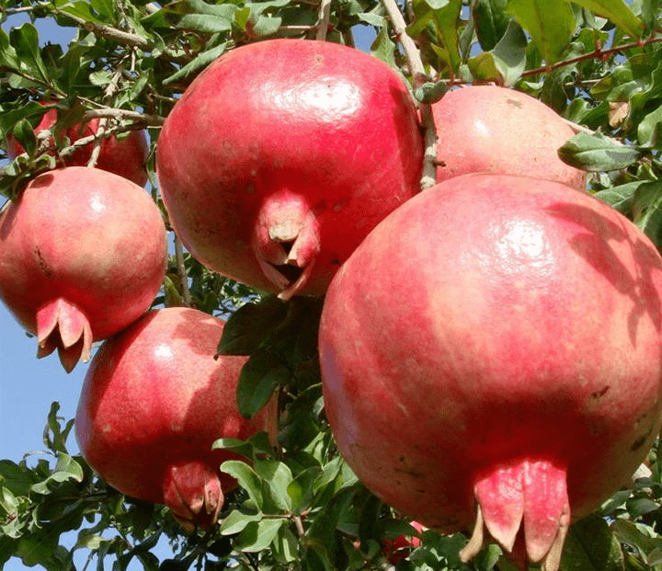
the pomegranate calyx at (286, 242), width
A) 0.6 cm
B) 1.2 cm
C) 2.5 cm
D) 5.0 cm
C) 2.5 cm
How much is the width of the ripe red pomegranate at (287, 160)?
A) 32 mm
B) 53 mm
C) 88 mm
C) 88 mm
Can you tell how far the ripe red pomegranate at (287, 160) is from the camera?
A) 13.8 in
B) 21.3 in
B) 21.3 in
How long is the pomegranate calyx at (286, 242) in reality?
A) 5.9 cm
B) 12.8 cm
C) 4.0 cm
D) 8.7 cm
C) 4.0 cm
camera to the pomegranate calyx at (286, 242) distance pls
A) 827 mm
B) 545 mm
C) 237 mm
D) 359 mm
B) 545 mm
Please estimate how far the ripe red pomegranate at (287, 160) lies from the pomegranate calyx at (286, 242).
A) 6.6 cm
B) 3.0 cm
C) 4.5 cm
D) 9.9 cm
B) 3.0 cm
